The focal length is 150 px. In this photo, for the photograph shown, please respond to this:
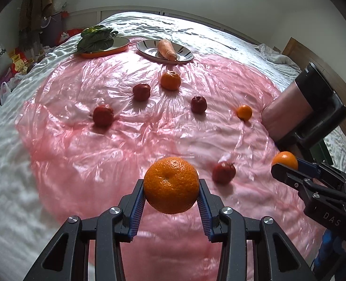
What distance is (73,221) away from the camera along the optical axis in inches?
2.24

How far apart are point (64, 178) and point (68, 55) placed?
0.408 meters

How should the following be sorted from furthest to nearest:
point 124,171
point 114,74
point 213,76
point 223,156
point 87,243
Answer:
1. point 213,76
2. point 114,74
3. point 223,156
4. point 124,171
5. point 87,243

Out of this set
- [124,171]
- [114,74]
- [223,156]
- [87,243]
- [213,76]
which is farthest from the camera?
[213,76]

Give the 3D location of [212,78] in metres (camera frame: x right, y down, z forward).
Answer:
(0.110, -0.174, 0.364)

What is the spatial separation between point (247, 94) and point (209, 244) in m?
0.394

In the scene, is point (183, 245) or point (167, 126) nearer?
point (183, 245)

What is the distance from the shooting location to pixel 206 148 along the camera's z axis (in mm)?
218

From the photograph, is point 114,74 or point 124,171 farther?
point 114,74

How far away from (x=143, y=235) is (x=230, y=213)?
0.333 feet

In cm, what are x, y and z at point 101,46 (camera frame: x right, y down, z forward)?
(-21.2, -28.6, 32.9)

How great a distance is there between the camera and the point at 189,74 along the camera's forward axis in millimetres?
341

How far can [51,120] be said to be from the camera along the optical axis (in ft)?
0.532

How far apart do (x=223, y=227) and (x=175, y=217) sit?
9.2cm

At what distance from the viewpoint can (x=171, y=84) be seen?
0.286 m

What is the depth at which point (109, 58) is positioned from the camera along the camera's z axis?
0.303 metres

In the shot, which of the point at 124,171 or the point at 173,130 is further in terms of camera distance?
the point at 173,130

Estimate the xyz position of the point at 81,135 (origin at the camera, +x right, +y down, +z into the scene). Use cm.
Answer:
(-13.0, -0.9, 17.7)

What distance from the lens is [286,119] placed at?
0.275m

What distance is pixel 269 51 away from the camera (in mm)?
1020

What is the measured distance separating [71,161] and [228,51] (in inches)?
32.89

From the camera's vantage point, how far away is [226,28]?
1445mm

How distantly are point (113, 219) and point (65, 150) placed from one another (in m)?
0.143
